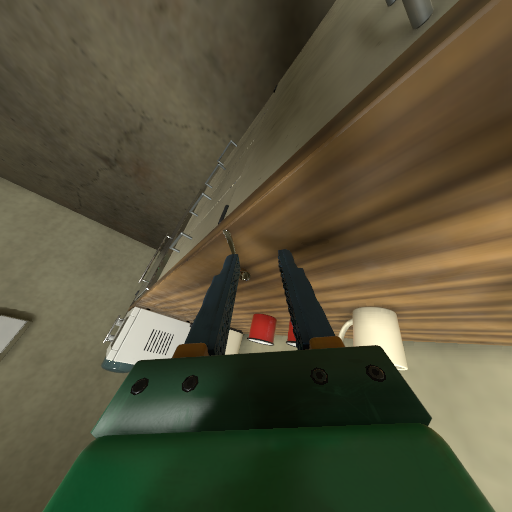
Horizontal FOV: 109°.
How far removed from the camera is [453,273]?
8.56 inches

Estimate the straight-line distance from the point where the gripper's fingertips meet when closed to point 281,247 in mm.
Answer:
86

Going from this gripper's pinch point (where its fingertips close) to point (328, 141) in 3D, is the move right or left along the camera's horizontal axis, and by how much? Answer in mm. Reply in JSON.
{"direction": "right", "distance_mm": 48}

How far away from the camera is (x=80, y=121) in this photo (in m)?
1.14

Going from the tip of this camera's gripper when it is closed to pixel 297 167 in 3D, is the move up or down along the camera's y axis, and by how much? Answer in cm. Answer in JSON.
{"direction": "up", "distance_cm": 7.6}

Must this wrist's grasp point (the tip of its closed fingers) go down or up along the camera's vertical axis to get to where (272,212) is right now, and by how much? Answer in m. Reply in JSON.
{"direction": "up", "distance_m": 0.051}

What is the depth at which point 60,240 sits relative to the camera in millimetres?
1956

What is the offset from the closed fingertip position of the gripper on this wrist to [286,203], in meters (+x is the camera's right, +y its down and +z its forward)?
(0.028, -0.056, 0.012)

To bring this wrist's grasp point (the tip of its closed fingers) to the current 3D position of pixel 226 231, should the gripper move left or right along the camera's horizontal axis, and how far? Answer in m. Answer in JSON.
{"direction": "left", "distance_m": 0.041}

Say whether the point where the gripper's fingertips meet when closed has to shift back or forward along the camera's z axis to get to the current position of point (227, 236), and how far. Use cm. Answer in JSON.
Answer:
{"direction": "forward", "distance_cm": 7.9}

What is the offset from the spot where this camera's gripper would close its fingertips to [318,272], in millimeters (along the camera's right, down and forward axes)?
(95, 22, 115)

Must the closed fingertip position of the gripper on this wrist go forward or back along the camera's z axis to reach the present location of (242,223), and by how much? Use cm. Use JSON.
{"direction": "forward", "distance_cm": 5.3}

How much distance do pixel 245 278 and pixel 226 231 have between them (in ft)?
0.44

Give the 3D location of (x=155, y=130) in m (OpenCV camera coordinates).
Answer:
(-0.603, -0.752, 1.084)

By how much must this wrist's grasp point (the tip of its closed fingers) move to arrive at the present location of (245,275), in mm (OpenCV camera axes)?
(-23, 33, 174)

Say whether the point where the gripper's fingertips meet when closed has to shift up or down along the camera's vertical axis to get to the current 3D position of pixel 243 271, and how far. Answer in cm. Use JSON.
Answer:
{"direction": "down", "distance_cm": 2.5}

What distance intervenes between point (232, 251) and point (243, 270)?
0.05 meters

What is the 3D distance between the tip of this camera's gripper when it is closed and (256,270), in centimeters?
15.7

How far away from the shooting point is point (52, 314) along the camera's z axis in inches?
69.58
